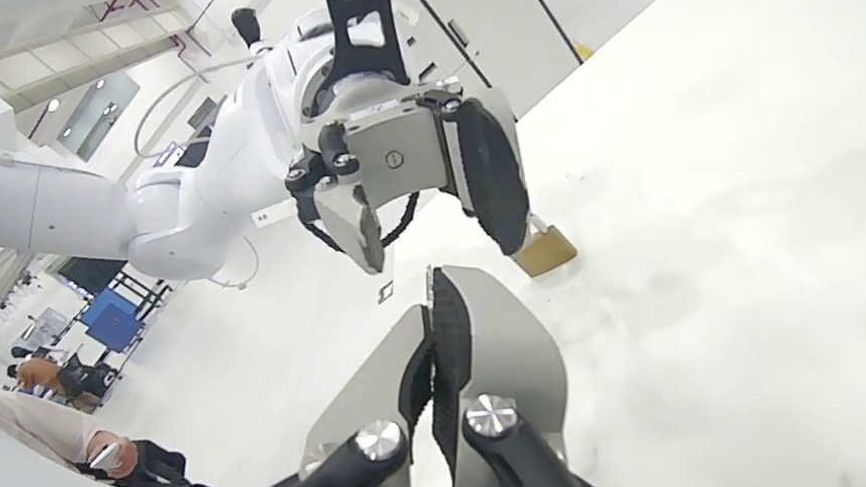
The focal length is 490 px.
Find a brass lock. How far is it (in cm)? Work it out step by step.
Pixel: (547, 247)
Edge pixels: (521, 268), (558, 230)
Size in the image = sqrt((558 - 521)^2 + (268 - 230)^2) = 53 px
Actual size ≈ 4.1 cm
Distance = focal length * actual size / size in the image = 490 * 4.1 / 53 = 37.9 cm
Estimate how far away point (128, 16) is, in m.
5.296
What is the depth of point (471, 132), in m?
0.207
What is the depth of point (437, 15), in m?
2.060
